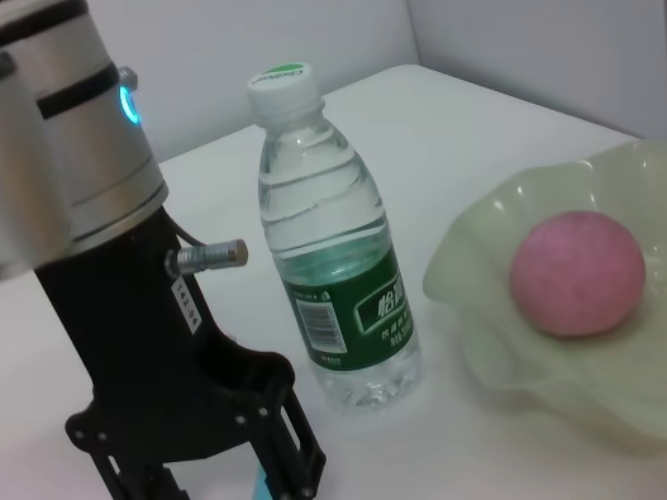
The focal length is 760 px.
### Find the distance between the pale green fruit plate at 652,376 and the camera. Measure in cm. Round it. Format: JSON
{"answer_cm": 37}

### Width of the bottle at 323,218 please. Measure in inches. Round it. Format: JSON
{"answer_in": 2}

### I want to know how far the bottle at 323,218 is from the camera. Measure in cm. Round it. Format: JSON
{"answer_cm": 35}

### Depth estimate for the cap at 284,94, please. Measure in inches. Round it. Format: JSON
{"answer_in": 13}

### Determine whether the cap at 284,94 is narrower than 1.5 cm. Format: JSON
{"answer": false}

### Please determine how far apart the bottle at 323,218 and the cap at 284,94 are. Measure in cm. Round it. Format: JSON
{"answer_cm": 6}

